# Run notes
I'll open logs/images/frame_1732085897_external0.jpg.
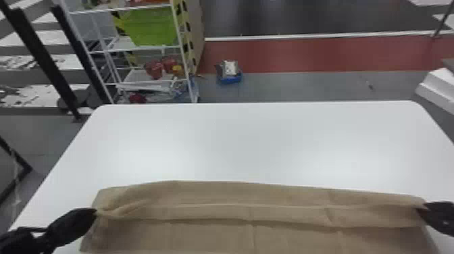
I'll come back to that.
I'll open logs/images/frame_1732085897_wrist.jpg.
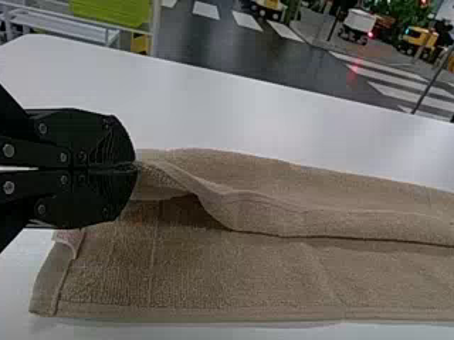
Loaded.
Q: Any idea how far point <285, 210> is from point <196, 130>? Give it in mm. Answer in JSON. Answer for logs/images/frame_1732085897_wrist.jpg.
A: {"result_mm": 186}
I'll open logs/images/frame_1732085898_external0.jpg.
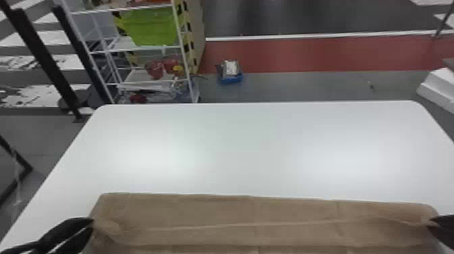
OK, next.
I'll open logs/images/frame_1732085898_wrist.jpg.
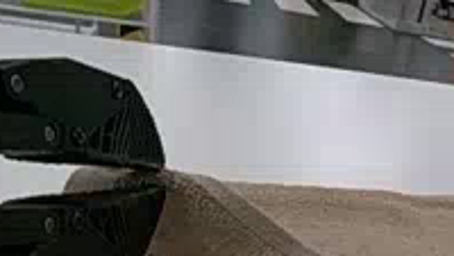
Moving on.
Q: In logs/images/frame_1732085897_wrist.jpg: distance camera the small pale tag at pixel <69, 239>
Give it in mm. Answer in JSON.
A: {"result_mm": 231}
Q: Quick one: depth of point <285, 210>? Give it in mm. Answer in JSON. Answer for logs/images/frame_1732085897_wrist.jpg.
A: {"result_mm": 295}
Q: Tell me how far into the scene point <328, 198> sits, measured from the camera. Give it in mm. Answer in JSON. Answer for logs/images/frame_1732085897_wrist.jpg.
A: {"result_mm": 344}
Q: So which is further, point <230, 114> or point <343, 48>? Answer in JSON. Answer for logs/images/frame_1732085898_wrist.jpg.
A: {"result": "point <343, 48>"}
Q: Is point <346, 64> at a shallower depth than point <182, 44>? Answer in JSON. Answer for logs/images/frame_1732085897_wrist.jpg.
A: {"result": false}
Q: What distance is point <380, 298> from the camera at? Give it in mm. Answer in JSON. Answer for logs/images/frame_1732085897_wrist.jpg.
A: {"result_mm": 251}
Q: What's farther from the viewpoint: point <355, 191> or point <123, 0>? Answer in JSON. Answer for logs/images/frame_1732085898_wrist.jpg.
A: {"result": "point <123, 0>"}
